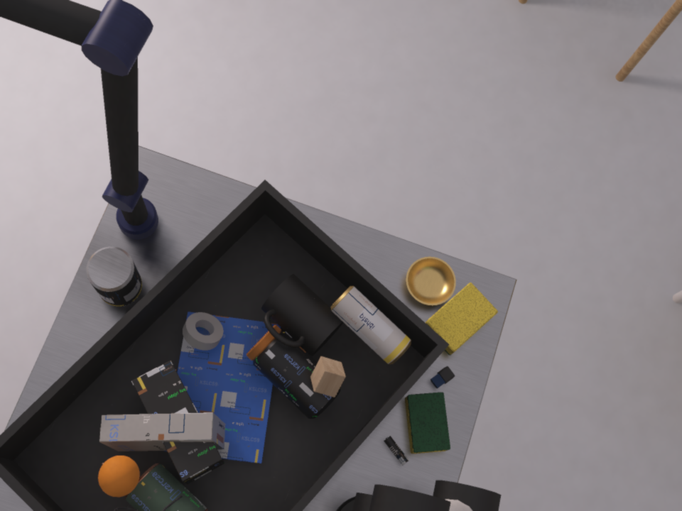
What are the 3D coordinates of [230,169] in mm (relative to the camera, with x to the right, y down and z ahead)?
(-308, -241, 2455)

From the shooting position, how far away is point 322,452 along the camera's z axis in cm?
143.6

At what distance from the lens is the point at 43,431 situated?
1.406 meters

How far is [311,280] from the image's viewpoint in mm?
1517

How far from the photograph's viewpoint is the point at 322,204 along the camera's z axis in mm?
2449

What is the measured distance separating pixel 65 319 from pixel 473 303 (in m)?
0.685

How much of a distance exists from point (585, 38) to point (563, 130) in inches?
12.68

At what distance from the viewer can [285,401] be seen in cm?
145.4

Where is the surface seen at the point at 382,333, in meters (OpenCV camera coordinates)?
(0.065, 0.122, 1.382)

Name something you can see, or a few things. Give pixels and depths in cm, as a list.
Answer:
- box [160,430]: 131.7 cm
- bowl [430,280]: 153.6 cm

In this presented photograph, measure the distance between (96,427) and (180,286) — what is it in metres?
0.263

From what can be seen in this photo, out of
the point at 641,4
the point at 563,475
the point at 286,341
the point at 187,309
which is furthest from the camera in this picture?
the point at 641,4

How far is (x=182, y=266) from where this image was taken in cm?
138.4

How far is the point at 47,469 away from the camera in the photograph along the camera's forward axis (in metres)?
1.390

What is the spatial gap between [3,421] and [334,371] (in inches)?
48.09

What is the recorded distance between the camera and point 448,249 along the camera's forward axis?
96.24 inches

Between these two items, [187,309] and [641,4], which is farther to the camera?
[641,4]

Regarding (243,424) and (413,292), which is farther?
(413,292)
